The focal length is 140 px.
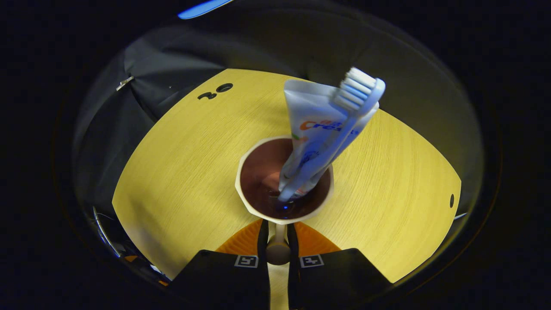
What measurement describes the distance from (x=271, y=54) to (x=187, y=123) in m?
0.304

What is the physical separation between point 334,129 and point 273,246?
0.098m

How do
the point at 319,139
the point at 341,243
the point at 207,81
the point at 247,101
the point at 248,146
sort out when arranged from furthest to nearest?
the point at 207,81
the point at 247,101
the point at 248,146
the point at 341,243
the point at 319,139

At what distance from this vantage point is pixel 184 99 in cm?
36.3

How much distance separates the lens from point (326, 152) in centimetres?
7.1

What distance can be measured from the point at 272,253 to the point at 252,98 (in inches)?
13.85

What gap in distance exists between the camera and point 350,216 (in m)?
0.181

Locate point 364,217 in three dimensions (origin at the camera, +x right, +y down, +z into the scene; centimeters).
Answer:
(14.9, 11.1, 17.7)

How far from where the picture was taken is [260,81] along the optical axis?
1.171 ft

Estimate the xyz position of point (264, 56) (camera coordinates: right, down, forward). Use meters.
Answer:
(-0.029, -0.318, 0.280)

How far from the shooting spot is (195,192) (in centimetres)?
21.9

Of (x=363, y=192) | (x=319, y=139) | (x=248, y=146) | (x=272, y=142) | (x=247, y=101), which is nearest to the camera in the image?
(x=319, y=139)

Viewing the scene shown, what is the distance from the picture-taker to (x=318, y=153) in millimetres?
76

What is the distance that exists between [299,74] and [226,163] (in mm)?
323

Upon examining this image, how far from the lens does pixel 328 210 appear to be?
0.626ft

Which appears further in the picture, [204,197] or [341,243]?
[204,197]

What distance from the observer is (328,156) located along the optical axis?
72 mm

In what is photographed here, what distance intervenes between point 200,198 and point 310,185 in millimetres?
204

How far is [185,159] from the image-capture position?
25.2cm

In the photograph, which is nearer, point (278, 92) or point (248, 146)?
point (248, 146)

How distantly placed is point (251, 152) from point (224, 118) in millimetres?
239

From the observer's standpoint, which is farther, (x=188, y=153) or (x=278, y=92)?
(x=278, y=92)

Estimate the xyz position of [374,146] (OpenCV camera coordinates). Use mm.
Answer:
(204, -30, 232)
